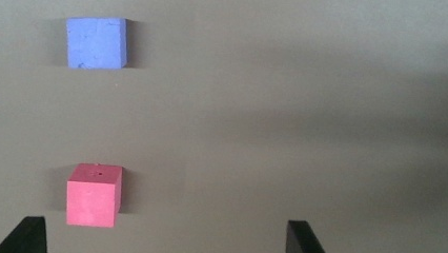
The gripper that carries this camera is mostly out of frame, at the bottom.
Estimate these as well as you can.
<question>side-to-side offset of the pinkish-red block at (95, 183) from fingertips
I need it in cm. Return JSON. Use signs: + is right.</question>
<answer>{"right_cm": -11.2}</answer>
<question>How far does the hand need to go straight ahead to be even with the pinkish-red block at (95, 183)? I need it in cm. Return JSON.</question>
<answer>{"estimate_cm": 33.7}</answer>
